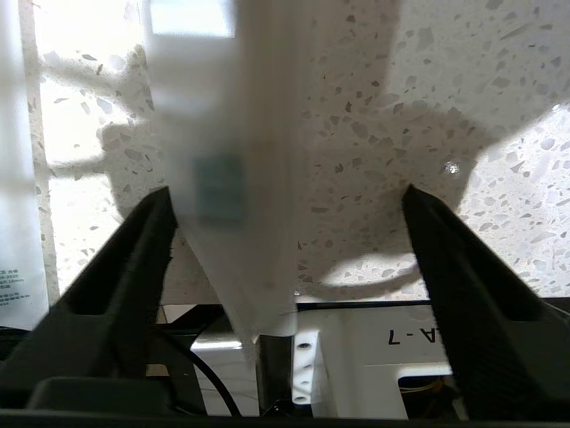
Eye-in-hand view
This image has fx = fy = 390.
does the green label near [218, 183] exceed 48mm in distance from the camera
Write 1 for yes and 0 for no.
1
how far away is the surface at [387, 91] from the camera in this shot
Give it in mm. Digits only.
108
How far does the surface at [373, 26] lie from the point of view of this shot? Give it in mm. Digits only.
97
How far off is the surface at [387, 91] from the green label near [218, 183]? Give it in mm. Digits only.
55
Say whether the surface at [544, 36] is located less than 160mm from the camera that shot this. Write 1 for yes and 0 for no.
1
